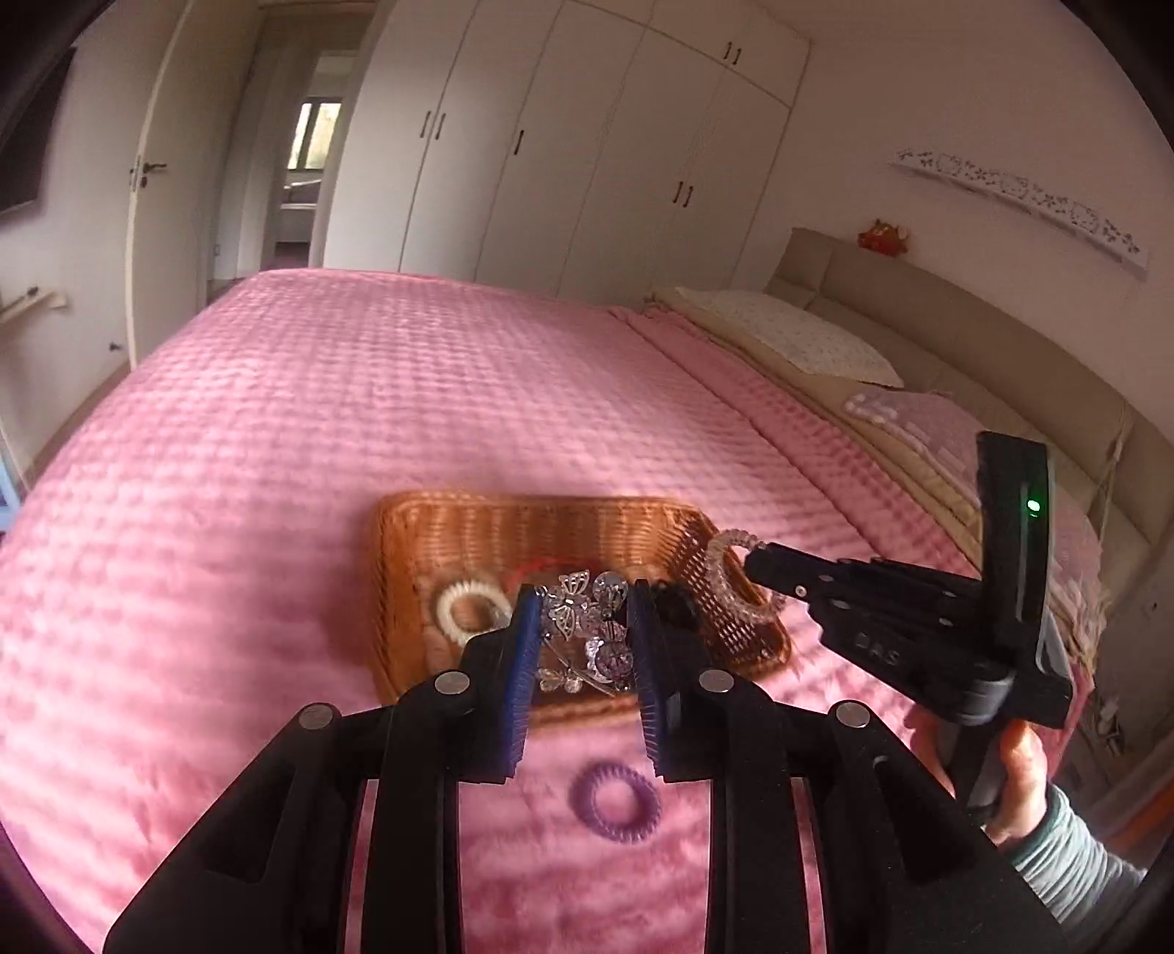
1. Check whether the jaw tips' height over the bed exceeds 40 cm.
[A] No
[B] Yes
A
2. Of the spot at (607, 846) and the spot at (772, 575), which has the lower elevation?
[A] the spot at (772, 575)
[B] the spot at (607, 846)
B
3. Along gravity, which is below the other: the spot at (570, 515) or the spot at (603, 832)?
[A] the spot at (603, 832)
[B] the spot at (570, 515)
A
